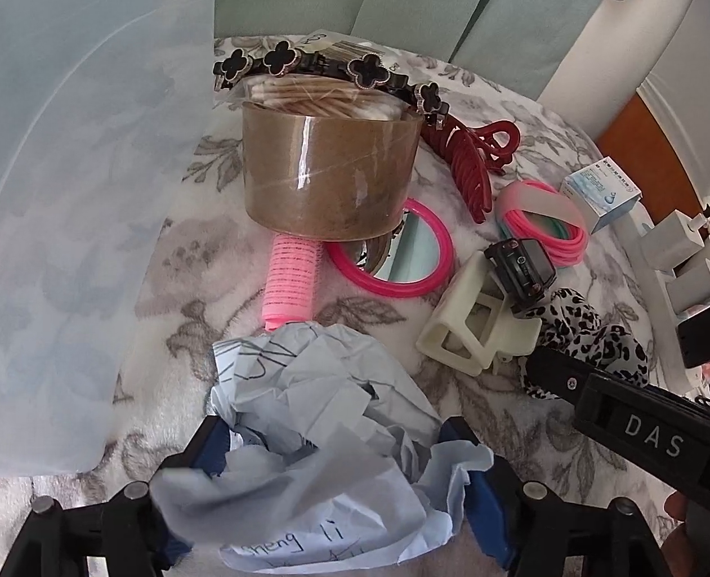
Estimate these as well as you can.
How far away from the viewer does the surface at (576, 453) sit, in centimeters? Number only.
14.7
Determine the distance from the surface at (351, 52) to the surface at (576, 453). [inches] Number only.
9.6
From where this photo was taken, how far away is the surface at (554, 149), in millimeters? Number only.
296
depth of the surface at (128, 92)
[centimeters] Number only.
10.2
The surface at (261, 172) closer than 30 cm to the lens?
yes
